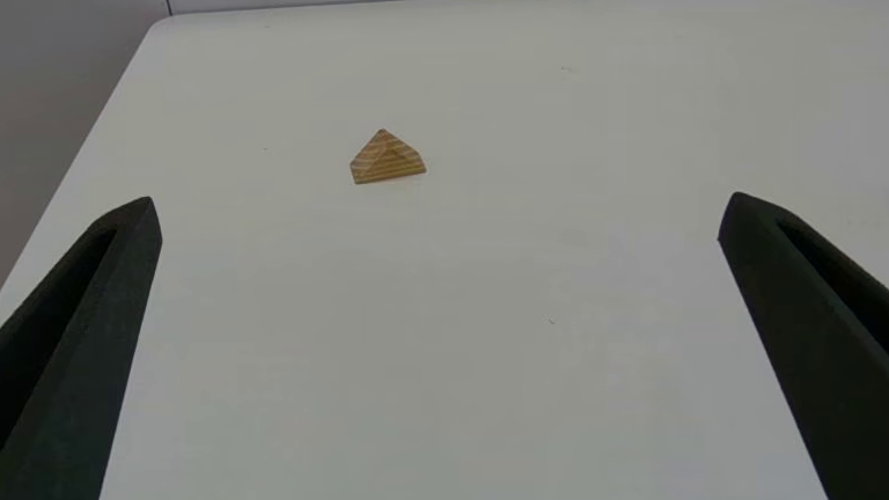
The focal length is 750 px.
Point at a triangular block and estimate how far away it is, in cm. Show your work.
Pixel: (388, 157)
Endpoints: (353, 159), (414, 149)
Size in pixels = sqrt((414 - 353)^2 + (159 - 149)^2) = 62 px
Actual size ≈ 4.1 cm
Distance from the camera = focal length * actual size / size in pixels = 750 * 4.1 / 62 = 49.6 cm
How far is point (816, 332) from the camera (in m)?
0.096
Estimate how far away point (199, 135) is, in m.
0.549
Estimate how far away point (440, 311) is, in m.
0.405
